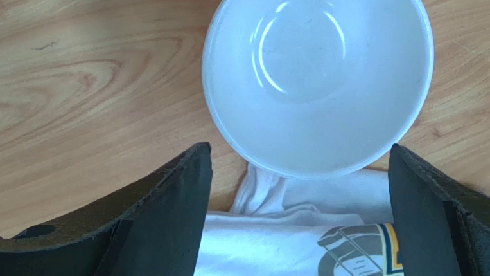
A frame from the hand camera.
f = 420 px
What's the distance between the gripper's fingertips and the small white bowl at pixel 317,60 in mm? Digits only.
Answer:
105
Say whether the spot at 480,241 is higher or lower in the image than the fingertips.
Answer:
lower
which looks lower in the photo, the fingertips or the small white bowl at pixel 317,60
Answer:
the fingertips
